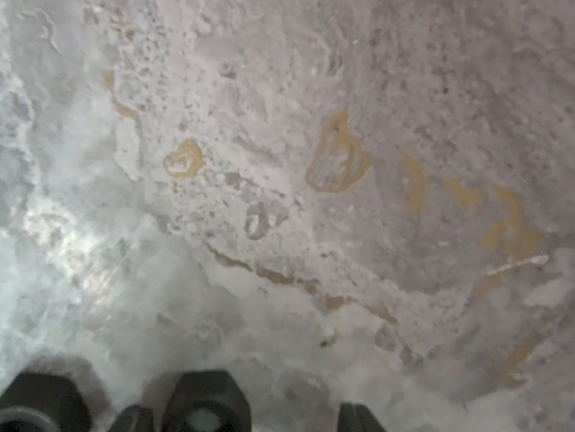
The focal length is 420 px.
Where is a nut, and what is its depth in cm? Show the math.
Position in the image: (208, 418)
Opposite edges: (162, 422), (251, 422)
Apparent span = 251 - 162 = 89 px
Real span ≈ 1.9 cm
Distance = focal length · real span / apparent span = 420 · 1.9 / 89 = 9.0 cm
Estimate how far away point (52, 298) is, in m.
0.092
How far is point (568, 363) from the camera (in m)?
0.101
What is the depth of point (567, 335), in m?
0.100
